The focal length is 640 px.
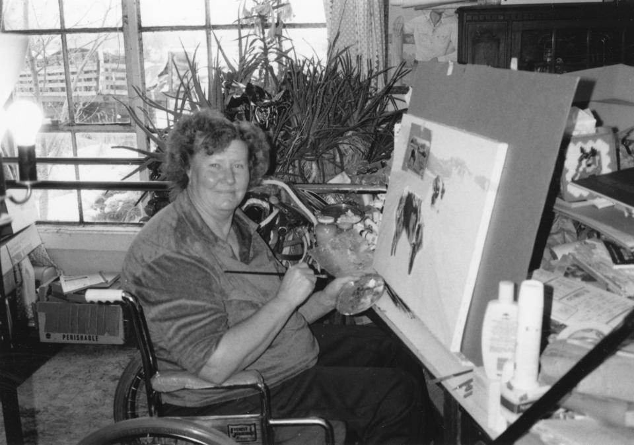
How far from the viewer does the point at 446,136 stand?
1348 millimetres

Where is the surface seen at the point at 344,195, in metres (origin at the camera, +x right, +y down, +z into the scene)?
(0.10, -0.10, 2.29)

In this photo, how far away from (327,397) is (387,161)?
1.09 m

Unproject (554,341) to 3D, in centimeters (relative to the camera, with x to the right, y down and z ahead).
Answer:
(44, 22, 119)

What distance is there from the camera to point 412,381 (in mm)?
1591

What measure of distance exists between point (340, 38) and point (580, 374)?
8.55 ft

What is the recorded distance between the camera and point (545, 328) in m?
1.28

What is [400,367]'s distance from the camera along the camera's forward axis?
1.73 metres

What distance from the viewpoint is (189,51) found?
3570mm

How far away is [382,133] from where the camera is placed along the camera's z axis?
2.58 m

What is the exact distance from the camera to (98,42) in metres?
3.56

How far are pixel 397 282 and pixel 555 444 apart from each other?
0.56 meters

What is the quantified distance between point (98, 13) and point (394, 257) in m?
2.70

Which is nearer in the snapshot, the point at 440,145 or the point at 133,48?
the point at 440,145

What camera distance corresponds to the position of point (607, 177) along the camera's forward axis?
1.45m

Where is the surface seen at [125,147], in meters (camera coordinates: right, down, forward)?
(-0.75, -0.29, 2.50)

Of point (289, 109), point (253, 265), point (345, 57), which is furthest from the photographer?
point (345, 57)

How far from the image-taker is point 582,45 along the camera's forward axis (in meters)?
2.96

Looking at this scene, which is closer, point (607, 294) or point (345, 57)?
point (607, 294)

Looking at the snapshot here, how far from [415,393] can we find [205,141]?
81 cm

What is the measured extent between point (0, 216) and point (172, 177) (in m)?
0.58

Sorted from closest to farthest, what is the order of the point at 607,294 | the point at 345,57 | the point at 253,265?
the point at 607,294 → the point at 253,265 → the point at 345,57

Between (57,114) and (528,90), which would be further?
(57,114)
